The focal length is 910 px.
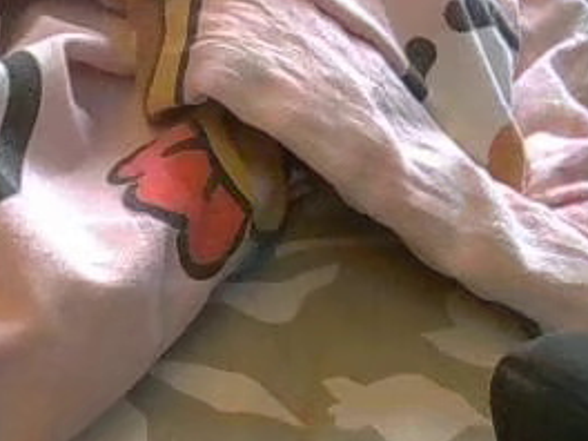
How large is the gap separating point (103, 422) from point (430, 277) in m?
0.11

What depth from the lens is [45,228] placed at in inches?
8.44

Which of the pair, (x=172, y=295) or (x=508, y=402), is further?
(x=172, y=295)

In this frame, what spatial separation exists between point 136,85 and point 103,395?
9.7 cm

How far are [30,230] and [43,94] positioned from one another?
4.4 cm

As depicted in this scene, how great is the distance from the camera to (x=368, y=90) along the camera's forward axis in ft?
0.84

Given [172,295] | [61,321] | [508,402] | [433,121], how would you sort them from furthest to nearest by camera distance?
[433,121], [172,295], [61,321], [508,402]

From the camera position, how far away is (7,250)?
208mm

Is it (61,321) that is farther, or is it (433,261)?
(433,261)

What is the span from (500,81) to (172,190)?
0.11m

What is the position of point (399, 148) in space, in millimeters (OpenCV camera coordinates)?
(27, -19, 254)

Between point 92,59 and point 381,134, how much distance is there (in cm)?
8.5

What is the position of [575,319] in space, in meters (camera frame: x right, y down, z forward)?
(0.077, 0.028, 0.264)

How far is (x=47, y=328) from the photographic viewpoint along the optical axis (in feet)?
0.68

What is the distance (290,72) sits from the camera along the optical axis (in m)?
0.25

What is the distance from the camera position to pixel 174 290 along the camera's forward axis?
9.26 inches

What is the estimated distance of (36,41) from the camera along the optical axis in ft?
0.86

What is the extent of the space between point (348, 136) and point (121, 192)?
0.06m

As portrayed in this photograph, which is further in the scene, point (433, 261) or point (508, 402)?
point (433, 261)

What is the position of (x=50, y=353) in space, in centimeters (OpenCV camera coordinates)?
(-5.8, 3.1, 20.8)

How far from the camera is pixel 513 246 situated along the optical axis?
0.849ft

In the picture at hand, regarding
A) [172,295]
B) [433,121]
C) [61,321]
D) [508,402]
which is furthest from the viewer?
[433,121]

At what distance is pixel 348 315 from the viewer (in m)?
0.27
